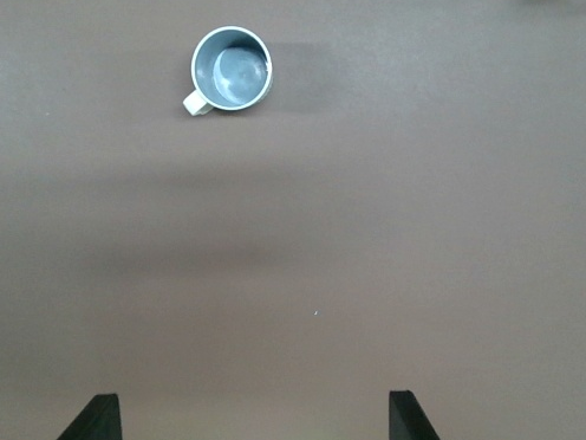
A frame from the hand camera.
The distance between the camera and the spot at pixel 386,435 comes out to 27 inches.
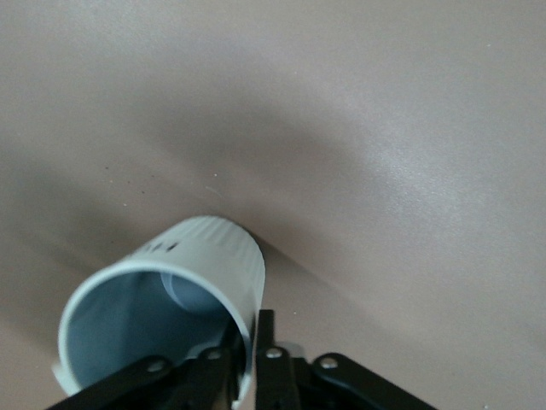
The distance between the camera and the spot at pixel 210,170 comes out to 9 inches.
